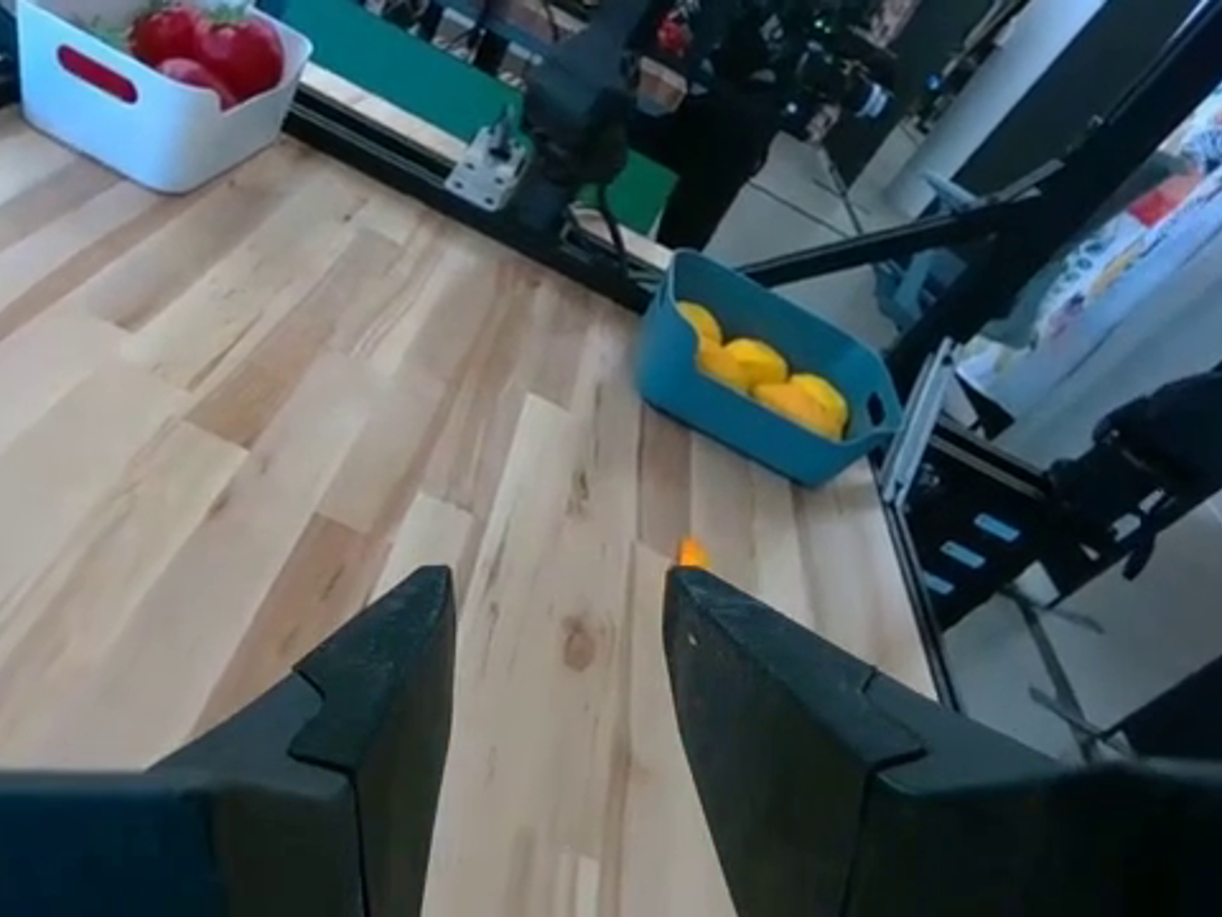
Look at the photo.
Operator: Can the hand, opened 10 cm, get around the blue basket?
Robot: Nope.
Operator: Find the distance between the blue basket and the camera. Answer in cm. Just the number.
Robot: 70.0
